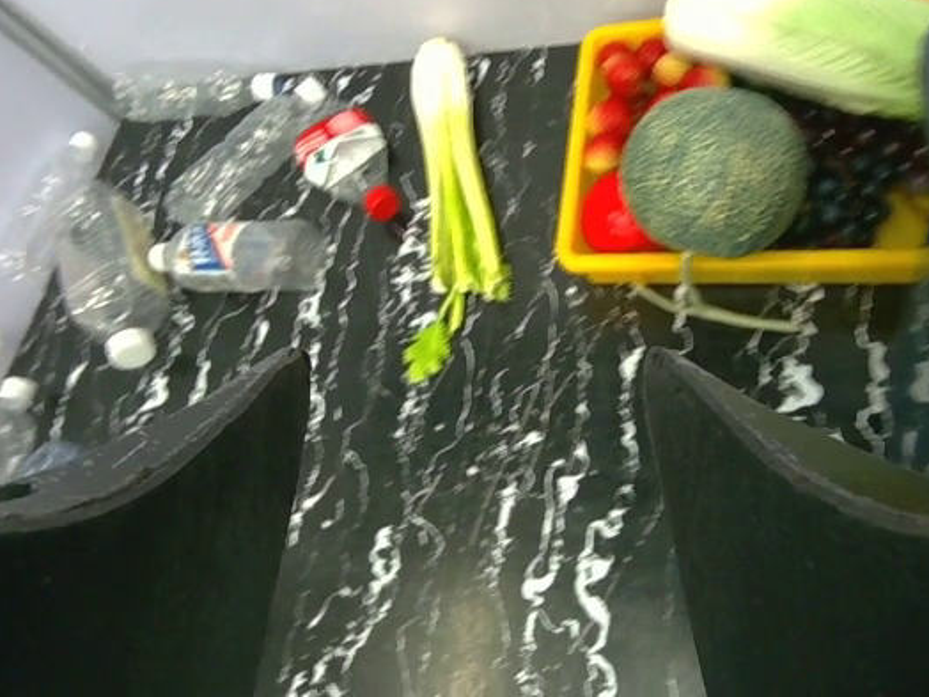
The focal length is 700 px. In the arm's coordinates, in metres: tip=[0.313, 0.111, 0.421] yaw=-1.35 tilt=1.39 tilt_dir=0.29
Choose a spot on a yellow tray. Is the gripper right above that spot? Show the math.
Yellow tray: at (899, 258)
Where the gripper would land: (695, 572)
Error right in the picture ≈ 0.170 m
Error up in the picture ≈ 0.184 m
Picture right, in the arm's axes = (cos(yaw), sin(yaw)) = (cos(-1.35), sin(-1.35)) = (0.219, -0.976)
Picture up, in the arm's axes = (-sin(yaw), cos(yaw)) = (0.976, 0.219)
Move = error right * picture right + error up * picture up = 0.170 * (0.219, -0.976) + 0.184 * (0.976, 0.219) = (0.217, -0.126) m
Goal = tip + move = (0.313, 0.111) + (0.217, -0.126) = (0.530, -0.015) m
Distance to move = sqrt(0.217^2 + (-0.126)^2) = 0.251 m
Lined up (within 0.02 m)? 0.251 >= 0.02, so no
